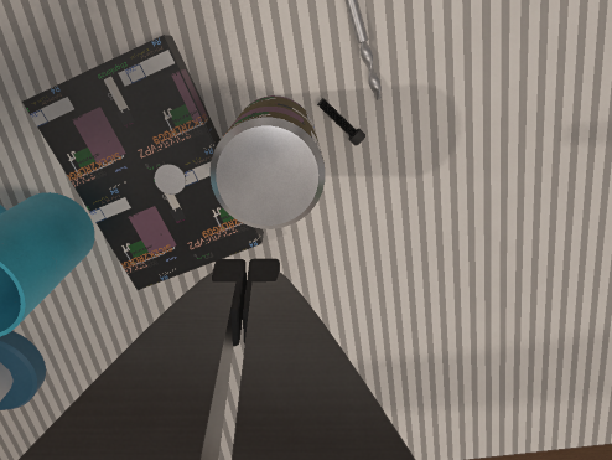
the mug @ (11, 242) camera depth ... 11.4 inches.
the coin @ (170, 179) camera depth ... 13.5 inches.
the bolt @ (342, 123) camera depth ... 13.7 inches.
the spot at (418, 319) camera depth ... 17.0 inches.
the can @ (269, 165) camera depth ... 9.6 inches.
